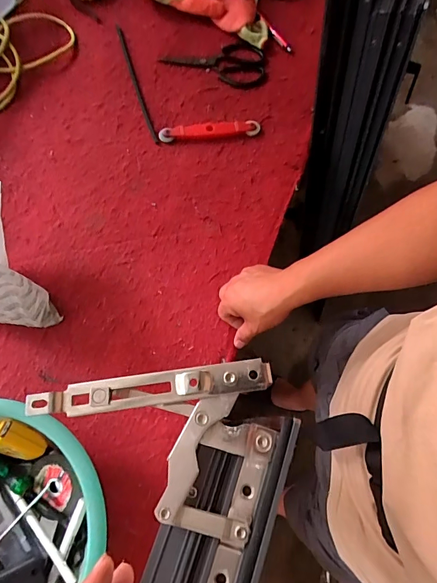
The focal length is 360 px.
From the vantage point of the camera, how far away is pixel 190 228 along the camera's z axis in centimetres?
65.7

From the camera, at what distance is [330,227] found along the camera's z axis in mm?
1059

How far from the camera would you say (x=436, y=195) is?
0.376 meters

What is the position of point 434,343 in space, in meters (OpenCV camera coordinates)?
(0.186, 0.045, 0.313)

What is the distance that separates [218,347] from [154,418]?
14.7cm

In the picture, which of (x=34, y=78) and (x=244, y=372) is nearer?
(x=244, y=372)

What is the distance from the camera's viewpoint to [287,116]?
764 millimetres

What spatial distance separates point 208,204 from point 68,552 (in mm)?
560

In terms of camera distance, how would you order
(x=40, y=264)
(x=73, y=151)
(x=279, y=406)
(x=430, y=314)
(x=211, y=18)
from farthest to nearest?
(x=279, y=406) > (x=211, y=18) > (x=73, y=151) > (x=40, y=264) > (x=430, y=314)

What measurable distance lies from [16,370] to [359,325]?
57.2 centimetres

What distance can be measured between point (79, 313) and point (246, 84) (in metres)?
0.587

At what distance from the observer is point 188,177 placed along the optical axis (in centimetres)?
68.4

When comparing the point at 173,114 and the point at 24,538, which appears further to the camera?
the point at 173,114

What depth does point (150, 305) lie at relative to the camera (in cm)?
61.3

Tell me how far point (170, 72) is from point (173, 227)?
380 millimetres

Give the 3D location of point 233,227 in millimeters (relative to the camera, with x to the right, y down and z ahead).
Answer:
(27, -116, 667)

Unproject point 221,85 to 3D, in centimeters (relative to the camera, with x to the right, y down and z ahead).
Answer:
(0.6, -44.2, 78.4)

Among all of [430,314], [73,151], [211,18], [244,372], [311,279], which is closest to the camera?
[244,372]

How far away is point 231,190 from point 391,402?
47.4cm

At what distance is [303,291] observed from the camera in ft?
1.568

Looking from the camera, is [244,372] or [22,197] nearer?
[244,372]

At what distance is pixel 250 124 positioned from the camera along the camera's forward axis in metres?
0.725

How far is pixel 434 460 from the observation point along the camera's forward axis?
26.4 centimetres
